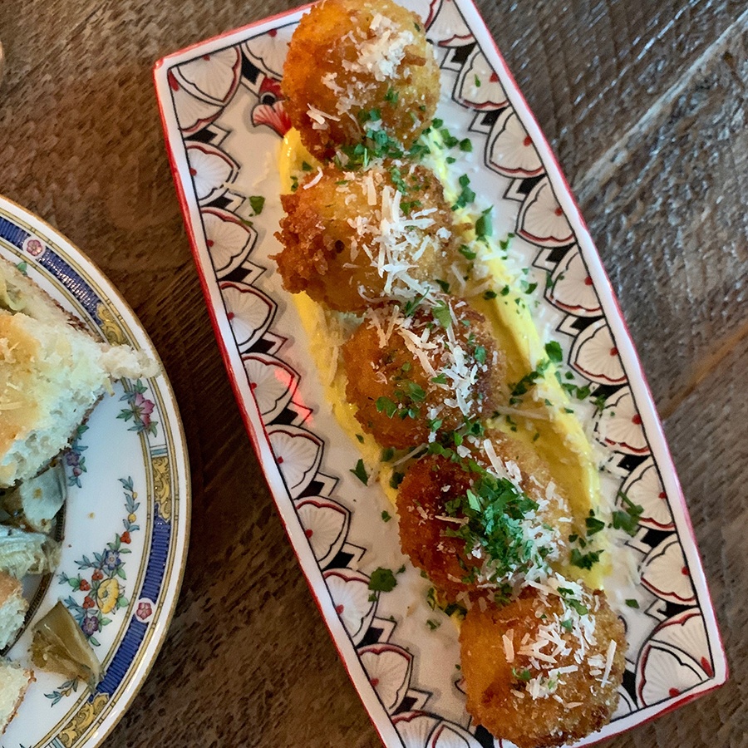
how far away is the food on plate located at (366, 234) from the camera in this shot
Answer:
I'd say 23.0 cm.
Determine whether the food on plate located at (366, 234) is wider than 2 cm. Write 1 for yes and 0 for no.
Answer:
1
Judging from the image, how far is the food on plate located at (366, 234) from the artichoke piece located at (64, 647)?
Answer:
Approximately 14.3 cm.
